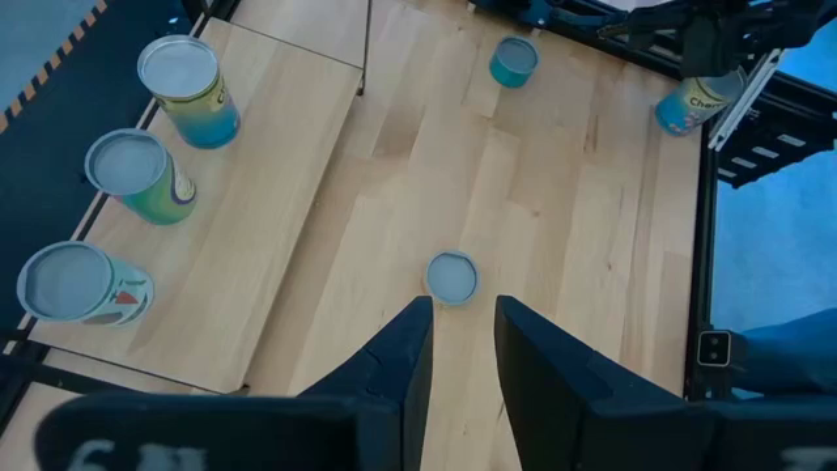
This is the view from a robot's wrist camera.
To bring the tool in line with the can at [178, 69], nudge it left.
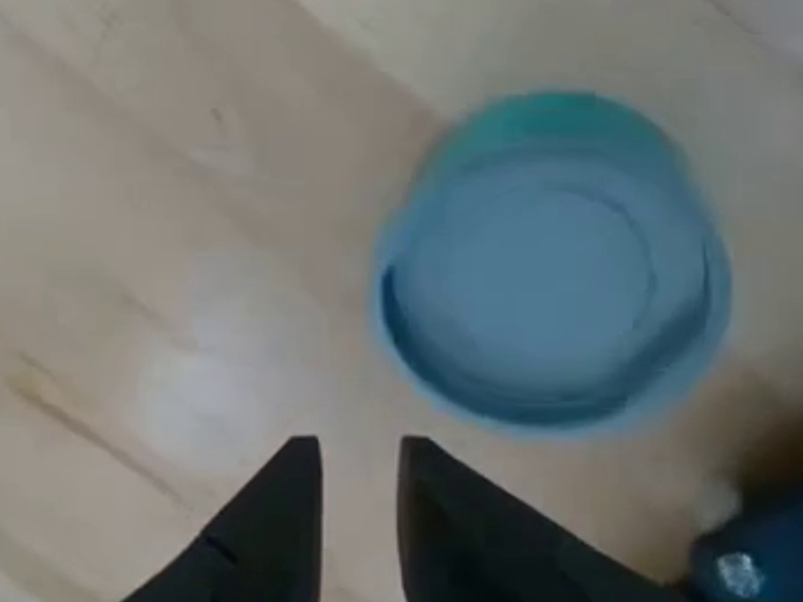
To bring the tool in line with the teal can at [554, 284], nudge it right.
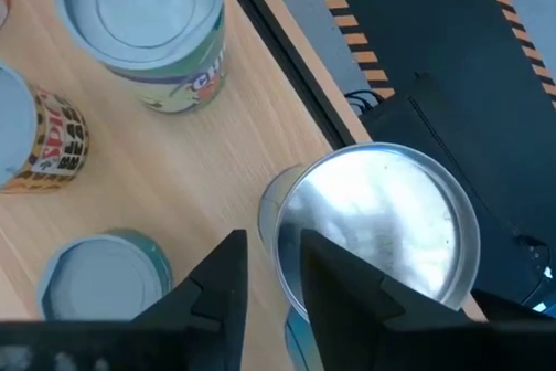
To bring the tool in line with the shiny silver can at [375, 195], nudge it right.
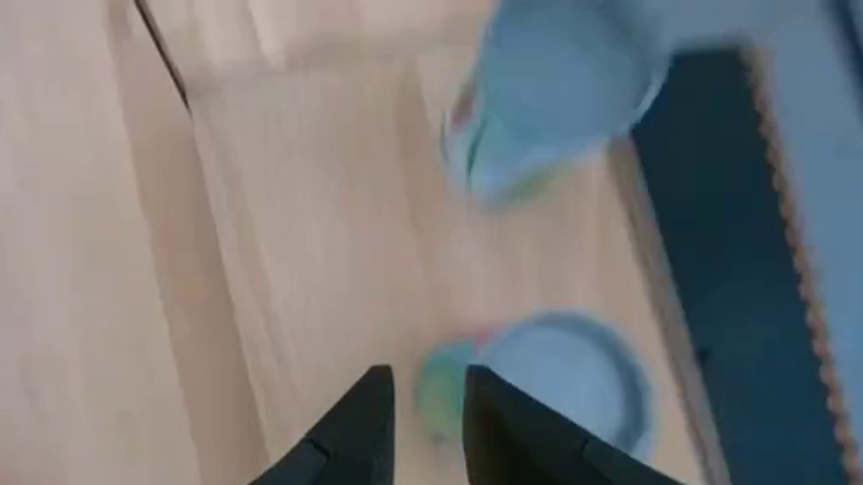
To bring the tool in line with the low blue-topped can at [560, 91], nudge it right.
